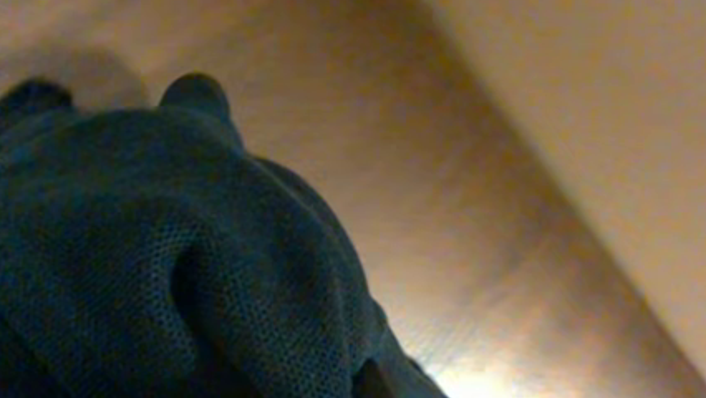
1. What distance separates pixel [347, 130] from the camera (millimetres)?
about 382 millimetres
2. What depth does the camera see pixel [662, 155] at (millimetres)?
about 391 millimetres
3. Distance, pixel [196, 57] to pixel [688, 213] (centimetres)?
about 36.6 centimetres
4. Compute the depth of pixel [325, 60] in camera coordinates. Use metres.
about 0.386 metres
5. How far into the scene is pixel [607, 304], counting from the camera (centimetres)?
about 45.5 centimetres
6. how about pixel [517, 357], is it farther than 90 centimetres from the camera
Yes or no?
no
